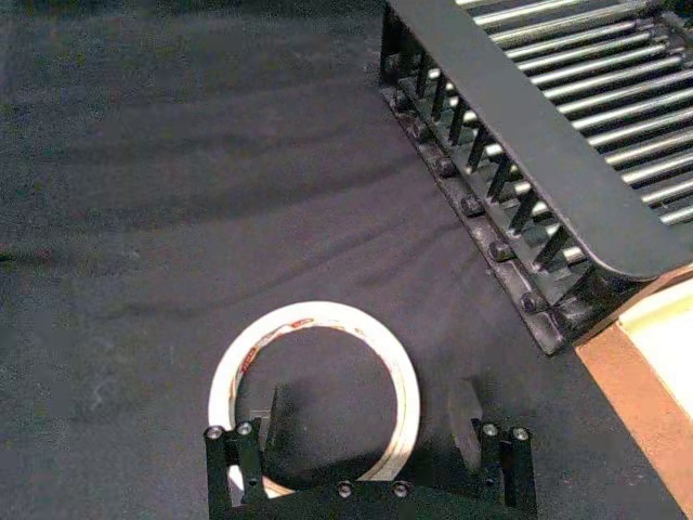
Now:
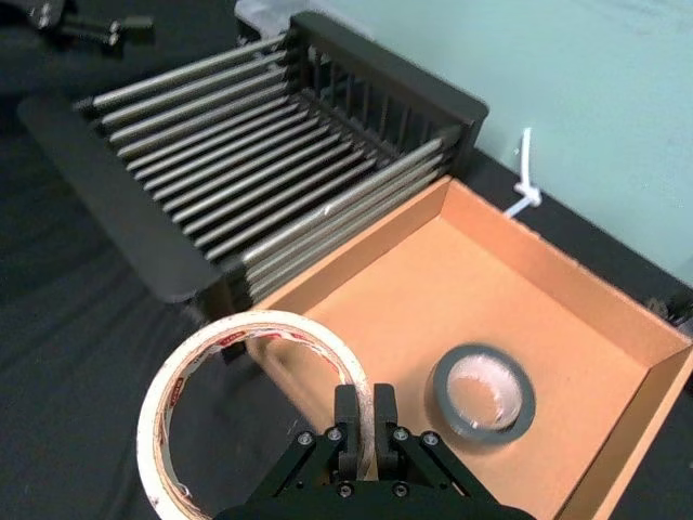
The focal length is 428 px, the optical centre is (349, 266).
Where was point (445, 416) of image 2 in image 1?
out of view
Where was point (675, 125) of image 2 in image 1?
out of view
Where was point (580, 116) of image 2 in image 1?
out of view
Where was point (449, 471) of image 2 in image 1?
on the gripper
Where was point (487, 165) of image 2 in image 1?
out of view
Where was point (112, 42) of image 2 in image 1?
out of view
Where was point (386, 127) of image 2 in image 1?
out of view
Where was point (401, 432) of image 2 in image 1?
on the gripper
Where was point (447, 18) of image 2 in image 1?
out of view
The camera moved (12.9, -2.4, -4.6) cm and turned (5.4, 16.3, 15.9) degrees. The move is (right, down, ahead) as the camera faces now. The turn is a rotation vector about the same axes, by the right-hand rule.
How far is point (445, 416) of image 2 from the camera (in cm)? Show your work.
Match in image 1: out of view, so can't triangulate
Depth ≈ 24.1 cm
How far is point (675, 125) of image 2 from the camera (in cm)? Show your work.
Match in image 1: out of view, so can't triangulate
Depth ≈ 29.4 cm
